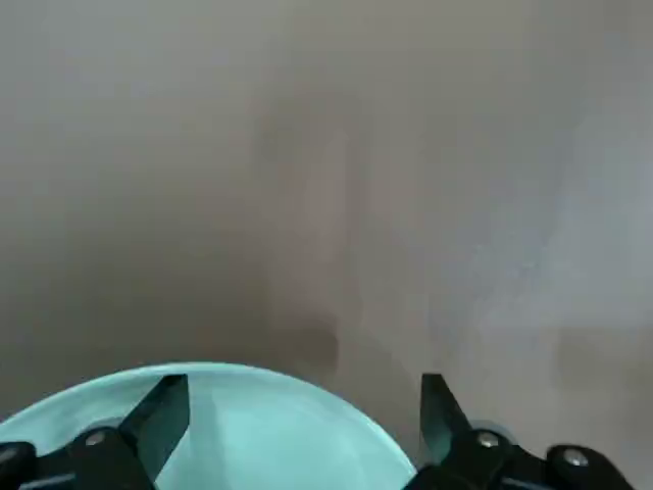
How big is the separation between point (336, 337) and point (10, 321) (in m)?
0.123

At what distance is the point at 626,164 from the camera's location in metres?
0.189

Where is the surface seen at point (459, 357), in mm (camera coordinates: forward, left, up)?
(183, -61, -50)

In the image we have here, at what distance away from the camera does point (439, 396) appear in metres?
0.120

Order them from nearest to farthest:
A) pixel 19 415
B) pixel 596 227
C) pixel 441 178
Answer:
pixel 19 415, pixel 441 178, pixel 596 227

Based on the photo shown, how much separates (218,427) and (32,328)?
78mm

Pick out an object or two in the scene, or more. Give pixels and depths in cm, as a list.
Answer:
- green IKEA plate (256,439): 15.3 cm

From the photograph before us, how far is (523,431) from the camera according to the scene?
0.640ft

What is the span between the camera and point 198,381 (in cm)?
14.1

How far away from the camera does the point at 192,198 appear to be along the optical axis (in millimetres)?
150

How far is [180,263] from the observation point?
0.152 metres

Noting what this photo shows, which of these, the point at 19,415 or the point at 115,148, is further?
the point at 115,148

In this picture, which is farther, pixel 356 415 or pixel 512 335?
pixel 512 335

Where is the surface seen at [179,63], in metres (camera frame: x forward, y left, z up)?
(0.144, 0.055, 0.069)

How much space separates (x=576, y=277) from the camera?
7.56 inches

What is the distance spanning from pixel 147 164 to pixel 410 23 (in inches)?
4.65

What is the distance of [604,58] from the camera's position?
7.05 inches

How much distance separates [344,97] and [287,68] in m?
0.025
